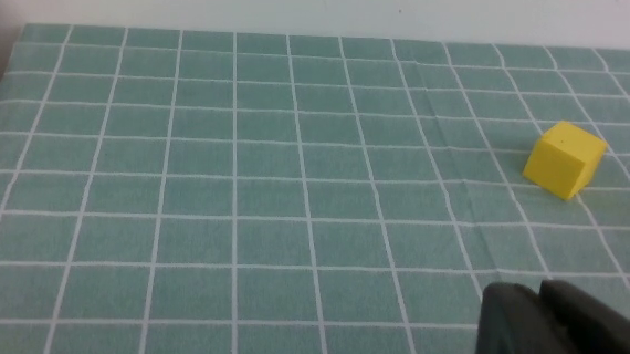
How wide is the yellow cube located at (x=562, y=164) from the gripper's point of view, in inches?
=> 1.8 in.
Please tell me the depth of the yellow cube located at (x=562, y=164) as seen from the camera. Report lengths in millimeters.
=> 466 mm.
